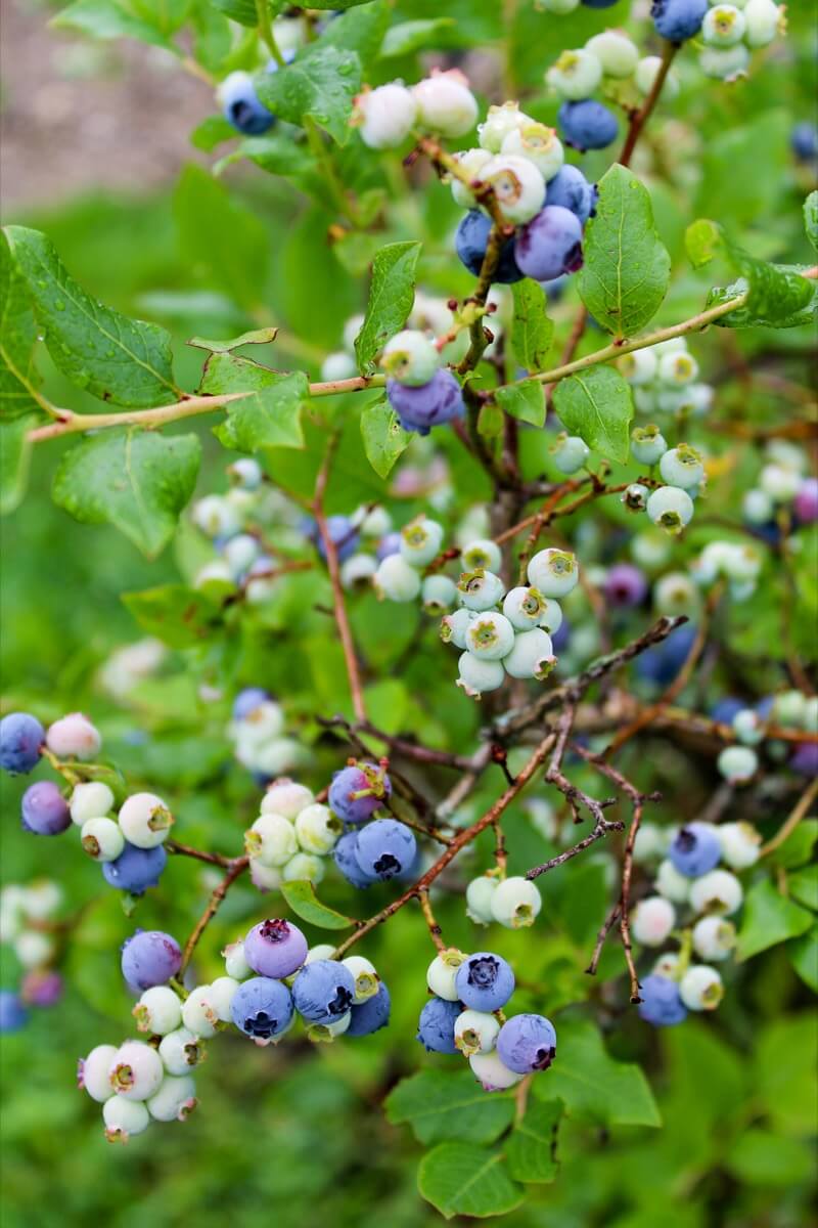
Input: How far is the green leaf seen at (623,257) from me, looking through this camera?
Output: Approx. 34.9 cm
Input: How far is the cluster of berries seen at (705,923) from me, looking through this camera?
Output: Approx. 40.3 cm
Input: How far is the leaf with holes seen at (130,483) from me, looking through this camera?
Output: Approx. 33.7 cm
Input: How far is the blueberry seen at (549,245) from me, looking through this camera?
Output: Approx. 32.0 cm
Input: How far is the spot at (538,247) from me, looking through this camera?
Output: Approx. 32.0 cm
